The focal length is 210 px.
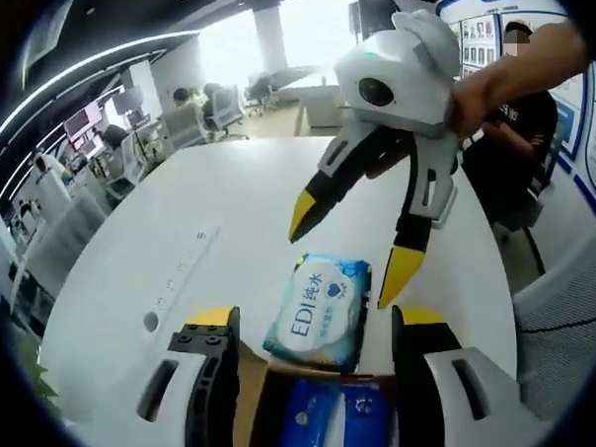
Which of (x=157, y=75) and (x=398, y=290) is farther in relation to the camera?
(x=157, y=75)

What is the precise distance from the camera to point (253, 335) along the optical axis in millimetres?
254

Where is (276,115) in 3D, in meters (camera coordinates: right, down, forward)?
(-0.402, -1.931, 3.411)

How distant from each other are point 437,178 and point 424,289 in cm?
21.2

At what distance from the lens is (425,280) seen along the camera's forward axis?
0.26 metres

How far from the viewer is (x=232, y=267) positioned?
342 mm

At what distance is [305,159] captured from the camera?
569 millimetres

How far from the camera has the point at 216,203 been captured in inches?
19.06

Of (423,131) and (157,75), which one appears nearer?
(423,131)

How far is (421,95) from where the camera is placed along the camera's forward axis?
0.09 metres

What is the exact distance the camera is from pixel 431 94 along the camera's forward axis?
0.270 feet

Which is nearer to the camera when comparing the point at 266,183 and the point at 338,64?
the point at 338,64

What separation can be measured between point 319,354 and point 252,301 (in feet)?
0.47

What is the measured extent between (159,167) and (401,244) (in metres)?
1.02

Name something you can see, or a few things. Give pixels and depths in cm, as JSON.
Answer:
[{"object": "white table", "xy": [232, 217], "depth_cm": 43.8}, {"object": "wipes pack", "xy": [319, 310], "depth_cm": 20.4}]

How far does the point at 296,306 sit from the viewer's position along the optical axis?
214 millimetres

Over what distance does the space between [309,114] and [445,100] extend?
94.83 inches

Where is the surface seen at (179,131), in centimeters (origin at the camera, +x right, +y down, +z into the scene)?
(-136.3, -102.2, 192.9)
